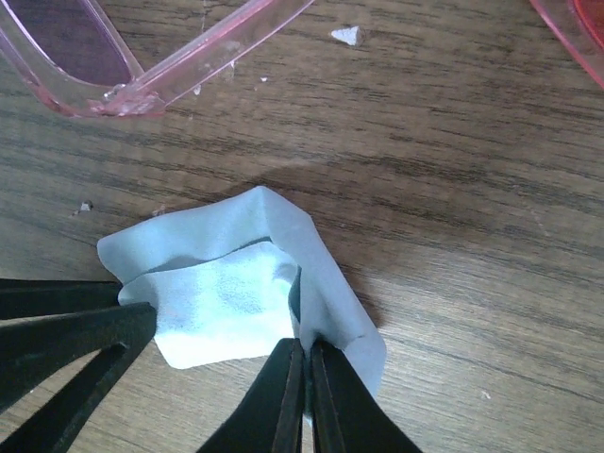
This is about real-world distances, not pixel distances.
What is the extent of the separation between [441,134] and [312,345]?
7.1cm

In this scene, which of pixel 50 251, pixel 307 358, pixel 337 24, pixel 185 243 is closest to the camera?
pixel 307 358

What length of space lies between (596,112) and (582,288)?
0.169ft

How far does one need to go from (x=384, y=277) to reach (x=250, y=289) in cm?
4.7

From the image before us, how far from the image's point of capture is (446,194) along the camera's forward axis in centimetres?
11.3

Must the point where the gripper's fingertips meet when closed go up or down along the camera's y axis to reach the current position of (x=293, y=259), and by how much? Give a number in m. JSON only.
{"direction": "up", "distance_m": 0.024}

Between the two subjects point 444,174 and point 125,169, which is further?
point 125,169

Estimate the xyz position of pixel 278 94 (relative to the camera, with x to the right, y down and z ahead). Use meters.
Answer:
(-0.007, -0.042, 0.117)

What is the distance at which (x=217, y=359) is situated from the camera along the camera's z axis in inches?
5.73

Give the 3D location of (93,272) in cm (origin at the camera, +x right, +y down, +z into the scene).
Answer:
(-8.7, 1.9, 15.3)

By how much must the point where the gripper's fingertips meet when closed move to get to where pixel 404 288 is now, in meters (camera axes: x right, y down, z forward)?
(0.034, -0.014, 0.029)

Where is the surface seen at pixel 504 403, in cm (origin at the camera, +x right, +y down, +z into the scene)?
(7.1, 6.2, 12.7)

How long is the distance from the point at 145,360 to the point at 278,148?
11.1 centimetres

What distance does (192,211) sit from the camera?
13.3 centimetres

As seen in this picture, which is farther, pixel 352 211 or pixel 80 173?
pixel 80 173

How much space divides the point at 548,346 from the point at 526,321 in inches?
0.45

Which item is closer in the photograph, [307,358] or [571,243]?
[307,358]

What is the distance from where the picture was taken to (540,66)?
3.89 inches

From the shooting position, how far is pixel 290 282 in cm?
12.8

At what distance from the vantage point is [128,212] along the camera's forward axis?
0.465 ft

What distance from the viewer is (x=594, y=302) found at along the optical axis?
0.365 ft

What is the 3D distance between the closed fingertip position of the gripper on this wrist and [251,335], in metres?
0.047

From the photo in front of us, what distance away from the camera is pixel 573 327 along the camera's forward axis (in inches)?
4.51

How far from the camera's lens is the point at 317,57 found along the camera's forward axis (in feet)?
0.365

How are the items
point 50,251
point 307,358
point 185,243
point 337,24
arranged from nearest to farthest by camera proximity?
1. point 307,358
2. point 337,24
3. point 185,243
4. point 50,251

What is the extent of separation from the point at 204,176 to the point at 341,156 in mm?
49

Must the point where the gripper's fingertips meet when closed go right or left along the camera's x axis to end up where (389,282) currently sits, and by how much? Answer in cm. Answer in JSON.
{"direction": "right", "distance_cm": 2.9}
